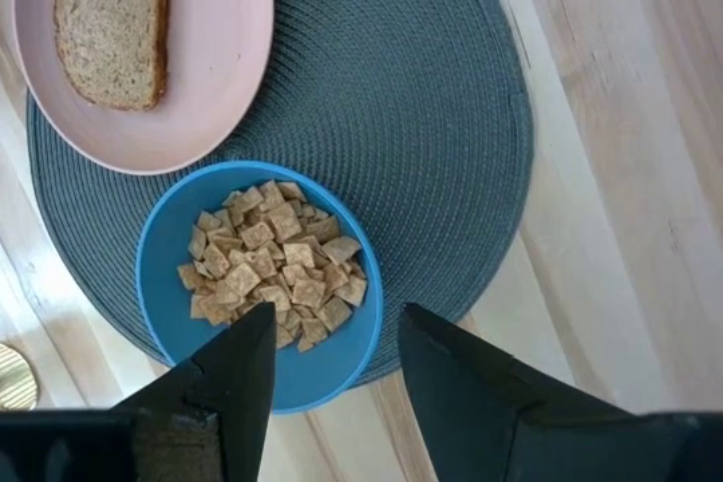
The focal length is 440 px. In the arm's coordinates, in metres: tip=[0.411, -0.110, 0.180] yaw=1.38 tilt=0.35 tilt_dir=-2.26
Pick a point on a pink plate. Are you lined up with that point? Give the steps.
Pink plate: pixel (141, 142)
Spot straight below the gripper: (403, 225)
Error right in the image ≈ -0.184 m
Error up in the image ≈ 0.054 m
Image right, in the arm's axes = (cos(yaw), sin(yaw)) = (cos(1.38), sin(1.38)) = (0.190, 0.982)
Image up, in the arm's axes = (-sin(yaw), cos(yaw)) = (-0.982, 0.190)
Move = error right · image right + error up · image up = -0.184 · (0.190, 0.982) + 0.054 · (-0.982, 0.190) = (-0.088, -0.170) m
New position = tip + move = (0.411, -0.110) + (-0.088, -0.170) = (0.323, -0.280) m
Distance to move = √((-0.088)² + (-0.170)²) = 0.191 m
Lined up (within 0.02 m)? 0.191 ≥ 0.02, so no
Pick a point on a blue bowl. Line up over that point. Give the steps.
Blue bowl: pixel (319, 372)
Spot straight below the gripper: (403, 225)
Error right in the image ≈ -0.043 m
Error up in the image ≈ -0.088 m
Image right, in the arm's axes = (cos(yaw), sin(yaw)) = (cos(1.38), sin(1.38)) = (0.190, 0.982)
Image up, in the arm's axes = (-sin(yaw), cos(yaw)) = (-0.982, 0.190)
Move = error right · image right + error up · image up = -0.043 · (0.190, 0.982) + (-0.088) · (-0.982, 0.190) = (0.078, -0.059) m
New position = tip + move = (0.411, -0.110) + (0.078, -0.059) = (0.489, -0.169) m
Distance to move = √(0.078² + (-0.059)²) = 0.098 m
Already lined up (within 0.02 m)? 0.098 ≥ 0.02, so no
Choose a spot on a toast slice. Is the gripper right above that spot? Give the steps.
Toast slice: pixel (111, 32)
Spot straight below the gripper: (403, 225)
Error right in the image ≈ -0.192 m
Error up in the image ≈ 0.126 m
Image right, in the arm's axes = (cos(yaw), sin(yaw)) = (cos(1.38), sin(1.38)) = (0.190, 0.982)
Image up, in the arm's axes = (-sin(yaw), cos(yaw)) = (-0.982, 0.190)
Move = error right · image right + error up · image up = -0.192 · (0.190, 0.982) + 0.126 · (-0.982, 0.190) = (-0.160, -0.165) m
New position = tip + move = (0.411, -0.110) + (-0.160, -0.165) = (0.251, -0.275) m
Distance to move = √((-0.160)² + (-0.165)²) = 0.230 m
Lined up (within 0.02 m)? 0.230 ≥ 0.02, so no
